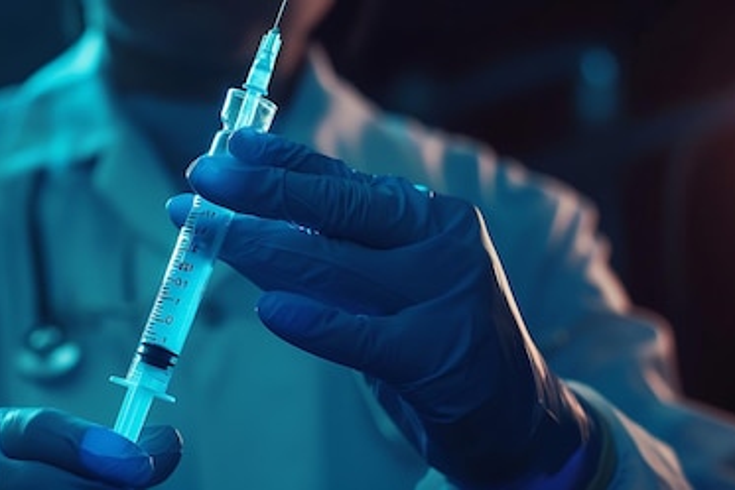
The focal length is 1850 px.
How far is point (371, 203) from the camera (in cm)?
57.5
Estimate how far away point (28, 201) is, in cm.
73.2
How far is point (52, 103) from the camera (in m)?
0.778
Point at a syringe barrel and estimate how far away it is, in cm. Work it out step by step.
Location: (184, 274)
Edges: (125, 435), (251, 93)
Span in the image = sqrt((251 - 125)**2 + (435 - 93)**2) = 364 px
Physical span ~ 11.5 cm
Distance = focal length * physical span / span in the image = 1850 * 11.5 / 364 = 58.4 cm
